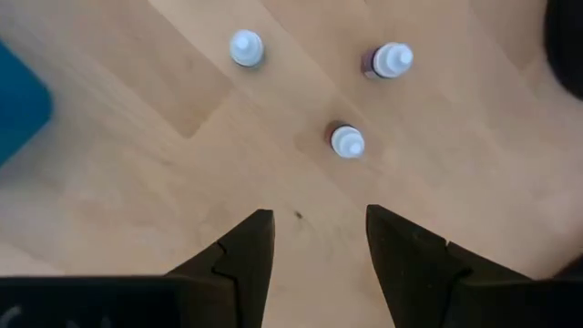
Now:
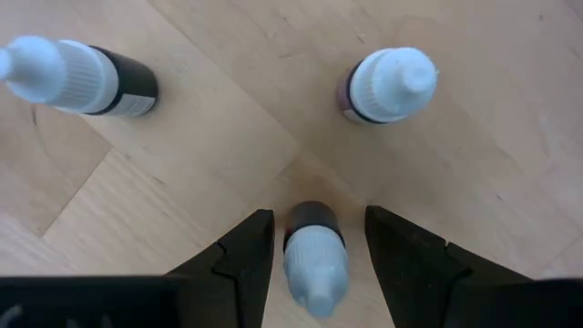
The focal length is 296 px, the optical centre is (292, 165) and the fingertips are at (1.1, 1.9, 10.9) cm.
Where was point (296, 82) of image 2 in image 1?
[339, 54]
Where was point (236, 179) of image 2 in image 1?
[303, 109]
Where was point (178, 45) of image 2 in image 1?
[276, 30]
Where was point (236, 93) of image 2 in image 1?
[307, 60]
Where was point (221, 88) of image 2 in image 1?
[299, 56]
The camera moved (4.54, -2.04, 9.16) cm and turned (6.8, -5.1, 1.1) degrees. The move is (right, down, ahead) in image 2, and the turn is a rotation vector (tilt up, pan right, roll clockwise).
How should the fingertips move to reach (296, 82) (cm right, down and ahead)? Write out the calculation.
In image 1: (339, 54)
Lens distortion: small
Without the rotation = (339, 54) rotated by (-6.8, 5.1, -1.1) degrees = (362, 90)
Disparity in x = 362 - 296 = 66 px
Pixels from centre = 362 - 292 = 70 px
Depth = (focal length × move right - pixels from centre × move ahead) / disparity = (296 × 4.54 - 70 × 9.16) / 66 = (1343.84 - 641.2) / 66 = 702.64 / 66 = 10.6 cm
Right of the camera = (x - centre x) × depth / focal length = (296 - 292) × 10.6 / 296 = 0.1 cm
Down from the camera = (y - centre y) × depth / focal length = (82 - 165) × 10.6 / 296 = -3.0 cm
Offset = (right, down, depth) - fingertips = (0.1, -3.0, 10.6) - (1.1, 1.9, 10.9) = (-1.0, -4.9, -0.3) cm
If I closed now, would that point be between the fingertips? no
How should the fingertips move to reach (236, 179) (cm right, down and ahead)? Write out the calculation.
In image 1: (303, 109)
Lens distortion: small
Without the rotation = (303, 109) rotated by (-6.8, 5.1, -1.1) degrees = (328, 144)
Disparity in x = 328 - 236 = 92 px
Pixels from centre = 328 - 292 = 36 px
Depth = (focal length × move right - pixels from centre × move ahead) / disparity = (296 × 4.54 - 36 × 9.16) / 92 = (1343.84 - 329.76) / 92 = 1014.08 / 92 = 11.0 cm
Right of the camera = (x - centre x) × depth / focal length = (236 - 292) × 11.0 / 296 = -2.1 cm
Down from the camera = (y - centre y) × depth / focal length = (179 - 165) × 11.0 / 296 = 0.5 cm
Offset = (right, down, depth) - fingertips = (-2.1, 0.5, 11.0) - (1.1, 1.9, 10.9) = (-3.2, -1.4, 0.1) cm
If I closed now, would that point be between the fingertips? maybe
